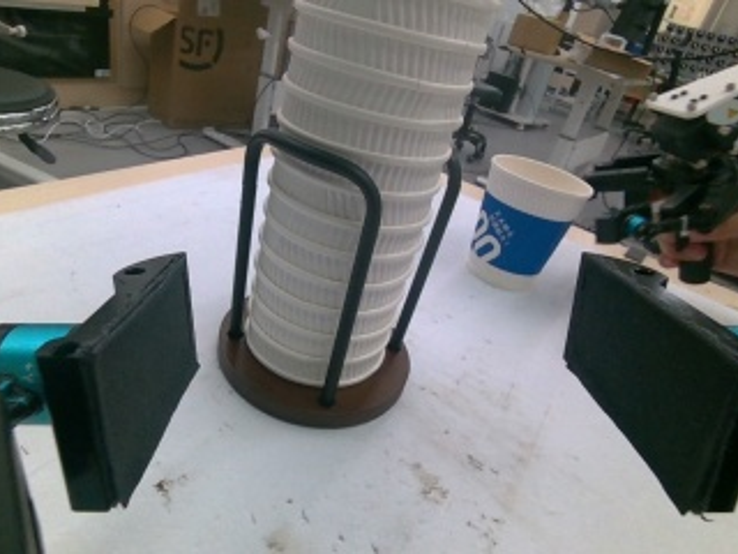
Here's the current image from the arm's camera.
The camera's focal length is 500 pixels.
The spot at pixel (503, 361) or the spot at pixel (91, 458), farther from camera?

spot at pixel (503, 361)

In three-dimensional space, how far apart are the spot at pixel (503, 146) and the spot at pixel (503, 361)? Give it in meters. Just the number.

3.452

Depth of the spot at pixel (503, 146) from the viewer? Give it in meters. Just the number.

3.536

What depth would a depth sensor at the camera report for the spot at pixel (95, 391)? Give it in meters. Just the number.

0.066

